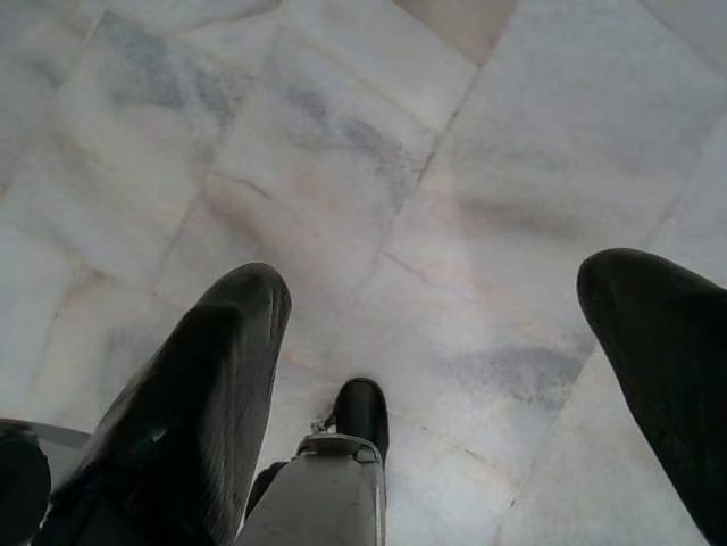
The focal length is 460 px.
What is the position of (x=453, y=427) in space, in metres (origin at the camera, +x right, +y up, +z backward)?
(0.124, -0.220, -0.638)

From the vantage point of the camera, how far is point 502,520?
62.8 centimetres

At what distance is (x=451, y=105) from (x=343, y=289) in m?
0.31

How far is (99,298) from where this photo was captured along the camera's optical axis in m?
0.67

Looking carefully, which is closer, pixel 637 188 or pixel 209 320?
pixel 209 320

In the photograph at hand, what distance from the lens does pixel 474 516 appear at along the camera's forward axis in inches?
24.81

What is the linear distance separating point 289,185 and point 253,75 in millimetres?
176

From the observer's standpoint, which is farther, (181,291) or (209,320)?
(181,291)

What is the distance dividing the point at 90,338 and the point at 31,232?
18.7cm

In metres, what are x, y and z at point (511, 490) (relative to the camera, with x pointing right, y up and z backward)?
(0.202, -0.305, -0.629)

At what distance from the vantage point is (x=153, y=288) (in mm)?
667

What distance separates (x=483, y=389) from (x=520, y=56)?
47.9 cm

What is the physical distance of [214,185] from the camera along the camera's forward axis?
0.67m

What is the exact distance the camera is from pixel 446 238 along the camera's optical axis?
649 millimetres

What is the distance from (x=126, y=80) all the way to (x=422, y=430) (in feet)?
2.23

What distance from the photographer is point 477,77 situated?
2.167 ft

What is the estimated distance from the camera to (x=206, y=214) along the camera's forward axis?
26.38 inches

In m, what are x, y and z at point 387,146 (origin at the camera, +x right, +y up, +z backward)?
(0.033, 0.177, -0.660)

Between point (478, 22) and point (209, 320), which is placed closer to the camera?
point (209, 320)

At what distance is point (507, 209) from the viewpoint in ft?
2.13

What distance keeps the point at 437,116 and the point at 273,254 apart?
0.31 m
